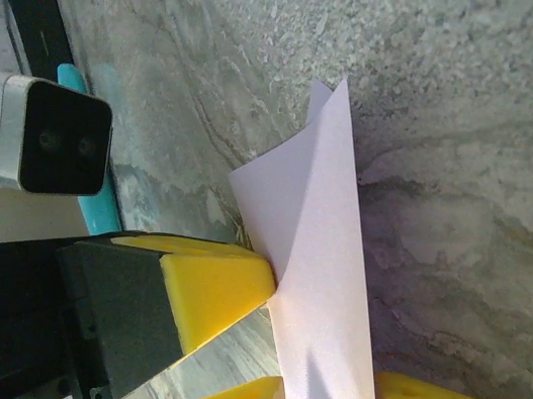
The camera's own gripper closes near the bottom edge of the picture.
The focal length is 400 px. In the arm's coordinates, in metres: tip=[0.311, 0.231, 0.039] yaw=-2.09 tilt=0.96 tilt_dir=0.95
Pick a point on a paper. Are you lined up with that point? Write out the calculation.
Paper: pixel (319, 293)
Where the gripper would land if it went straight down: (401, 354)
Offset right in the image ≈ -0.033 m
Offset up in the image ≈ 0.007 m
Image right, in the arm's axes = (cos(yaw), sin(yaw)) = (cos(-2.09), sin(-2.09)) = (-0.496, -0.868)
Image up, in the arm's axes = (-sin(yaw), cos(yaw)) = (0.868, -0.496)
Move = offset right × image right + offset up × image up = -0.033 × (-0.496, -0.868) + 0.007 × (0.868, -0.496) = (0.022, 0.025) m
New position = tip + move = (0.311, 0.231) + (0.022, 0.025) = (0.333, 0.256) m
Distance to move = √(0.022² + 0.025²) = 0.033 m
Lined up (within 0.02 m)? 0.033 ≥ 0.02, so no
